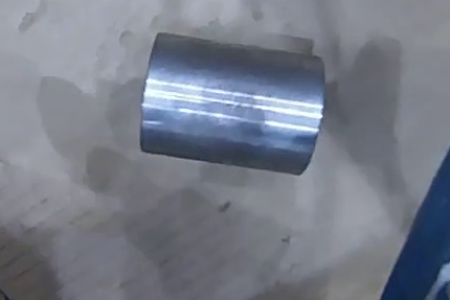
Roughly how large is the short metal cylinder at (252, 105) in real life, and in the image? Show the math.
Real span ≈ 4.7 cm
Endpoints: (144, 90), (324, 115)
Span in pixels = √((324 − 144)² + (115 − 90)²) = 182 px
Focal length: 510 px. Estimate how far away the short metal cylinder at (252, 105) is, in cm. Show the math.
Distance = focal length × real span ÷ span in pixels = 510 × 4.7 ÷ 182 = 13.2 cm
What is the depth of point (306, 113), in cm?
13.2
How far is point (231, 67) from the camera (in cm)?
13.3
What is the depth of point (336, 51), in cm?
17.2
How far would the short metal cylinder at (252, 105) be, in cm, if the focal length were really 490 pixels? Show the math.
Distance = focal length × real span ÷ span in pixels = 490 × 4.7 ÷ 182 = 12.7 cm
